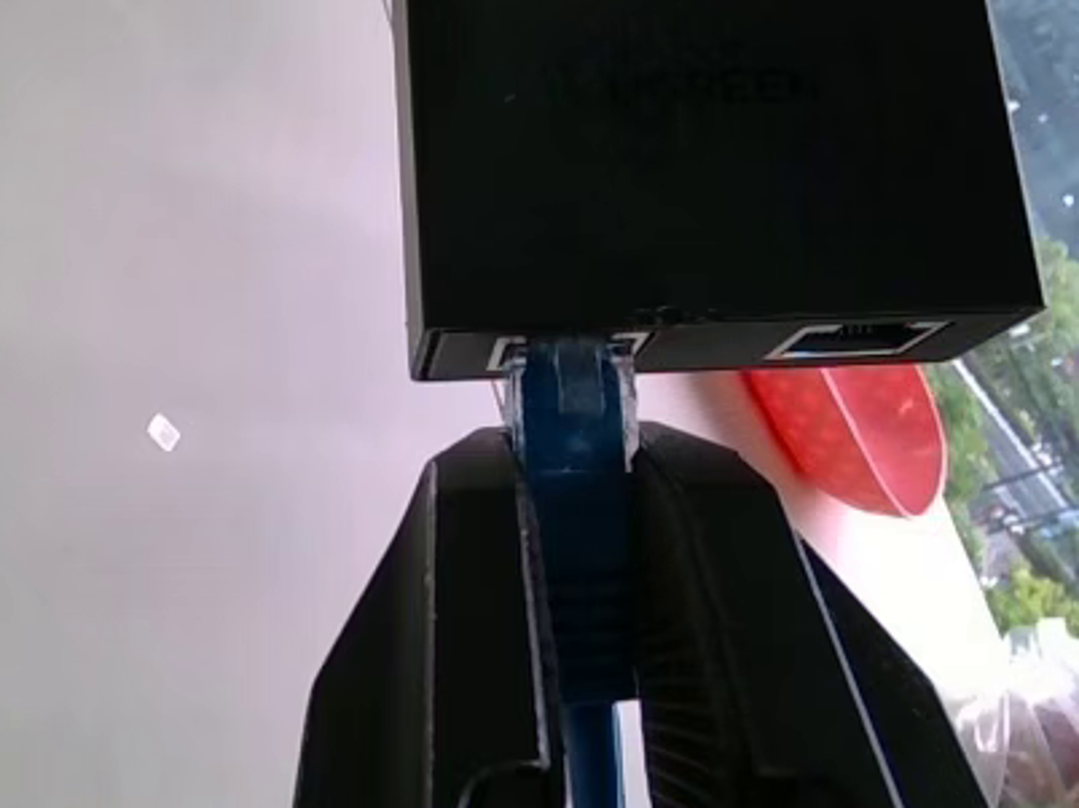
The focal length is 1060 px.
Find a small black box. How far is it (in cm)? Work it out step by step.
Position in the image: (709, 124)
Edge pixels: (402, 134), (1005, 111)
Size in pixels = √((1005 − 402)² + (134 − 111)²) = 603 px
Physical size ≈ 5.4 cm
Depth = focal length × physical size / size in pixels = 1060 × 5.4 / 603 = 9.5 cm
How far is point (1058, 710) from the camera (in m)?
0.411
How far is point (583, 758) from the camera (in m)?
0.089
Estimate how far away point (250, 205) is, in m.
0.251
